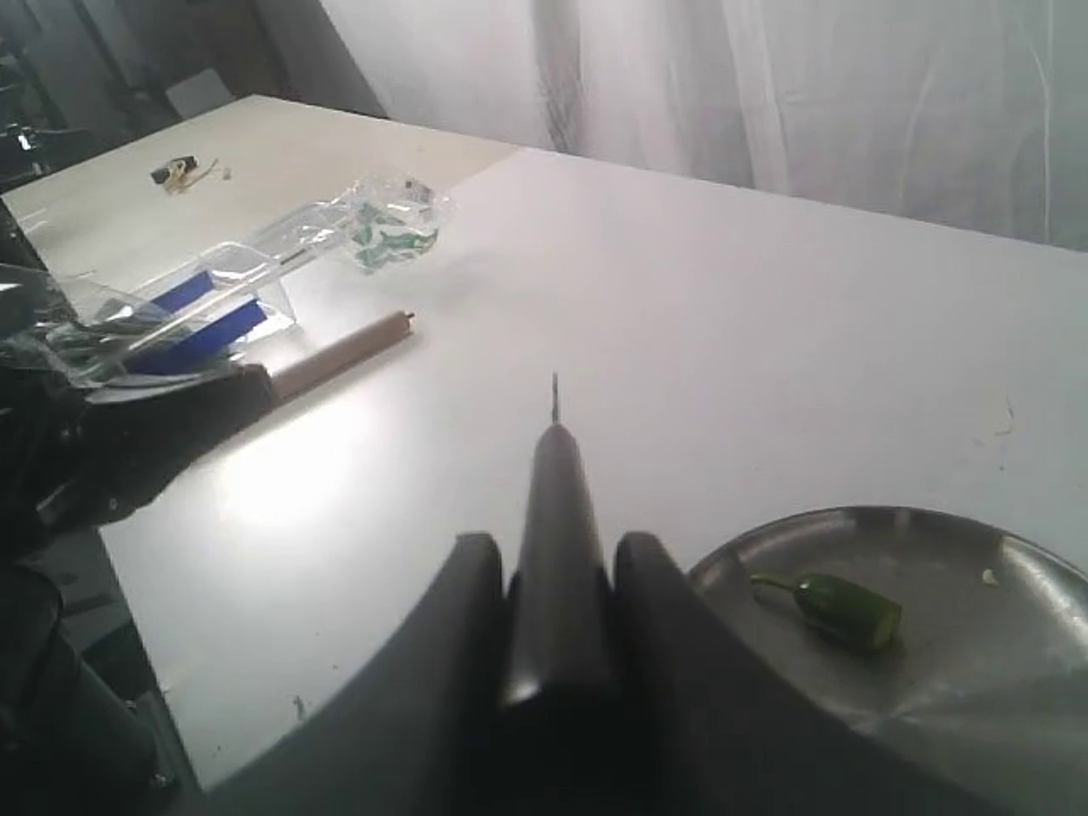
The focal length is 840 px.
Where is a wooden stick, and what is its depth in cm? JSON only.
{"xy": [342, 354], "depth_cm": 89.1}
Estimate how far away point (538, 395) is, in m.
0.759
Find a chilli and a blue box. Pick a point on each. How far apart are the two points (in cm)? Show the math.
Chilli: pixel (844, 607), depth: about 45.9 cm
Blue box: pixel (194, 323), depth: about 94.0 cm
Gap across the image: about 58.1 cm
Depth gap = 94.0 - 45.9 = 48.1 cm
Straight-line distance = sqrt(gap across the image^2 + depth gap^2) = sqrt(58.1^2 + 48.1^2) = 75.4 cm
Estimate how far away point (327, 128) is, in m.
1.807
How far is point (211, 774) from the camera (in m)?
0.519
